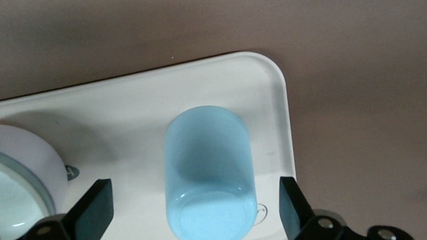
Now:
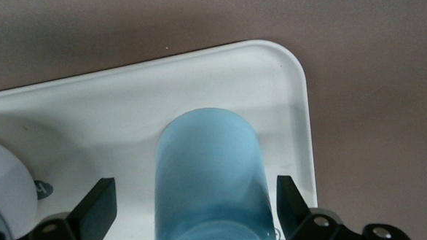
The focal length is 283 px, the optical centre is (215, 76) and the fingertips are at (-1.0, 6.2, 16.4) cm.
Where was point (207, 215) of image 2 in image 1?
[204, 187]
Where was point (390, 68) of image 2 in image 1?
[357, 72]
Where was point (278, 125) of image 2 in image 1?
[264, 119]
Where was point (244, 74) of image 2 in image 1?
[235, 79]
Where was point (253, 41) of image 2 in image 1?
[243, 52]
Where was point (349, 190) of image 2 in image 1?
[324, 173]
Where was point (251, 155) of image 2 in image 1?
[240, 143]
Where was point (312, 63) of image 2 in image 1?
[291, 68]
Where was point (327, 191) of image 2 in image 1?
[305, 173]
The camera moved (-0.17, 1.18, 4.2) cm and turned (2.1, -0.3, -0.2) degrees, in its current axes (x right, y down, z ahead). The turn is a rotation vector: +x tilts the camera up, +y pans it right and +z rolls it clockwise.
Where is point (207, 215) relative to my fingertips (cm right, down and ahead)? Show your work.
Same point in image 1: (204, 187)
Lens distortion: small
With the camera's turn undone = (204, 187) rotated by (-2.1, 0.3, 0.2) degrees = (205, 199)
Parallax in y = 199 - 215 = -16 px
Pixels from centre = 199 - 76 = 123 px
Depth = (focal length · move down - pixels from centre · move ahead) / parallax = (283 · 1.18 - 123 · 4.2) / (-16) = (333.94 - 516.6) / (-16) = -182.66 / (-16) = 11.4 cm
Right of the camera = (x - centre x) · depth / focal length = (207 - 215) · 11.4 / 283 = -0.3 cm
Down from the camera = (y - centre y) · depth / focal length = (215 - 76) · 11.4 / 283 = 5.6 cm
From the fingertips = (right, down, depth) - fingertips = (-0.3, 5.6, 11.4) - (-1.0, 6.2, 16.4) = (0.7, -0.6, -5.0) cm
Between the fingers? maybe
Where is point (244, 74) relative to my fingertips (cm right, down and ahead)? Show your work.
Same point in image 1: (235, 79)
Lens distortion: small
With the camera's turn undone = (235, 79) rotated by (-2.1, 0.3, 0.2) degrees = (236, 89)
Parallax in y = 89 - 74 = 15 px
Pixels from centre = 89 - 76 = 13 px
Depth = (focal length · move down - pixels from centre · move ahead) / parallax = (283 · 1.18 - 13 · 4.2) / 15 = (333.94 - 54.6) / 15 = 279.34 / 15 = 18.6 cm
Right of the camera = (x - centre x) · depth / focal length = (244 - 215) · 18.6 / 283 = 1.9 cm
Down from the camera = (y - centre y) · depth / focal length = (74 - 76) · 18.6 / 283 = -0.1 cm
From the fingertips = (right, down, depth) - fingertips = (1.9, -0.1, 18.6) - (-1.0, 6.2, 16.4) = (2.9, -6.3, 2.2) cm
Between the fingers? no
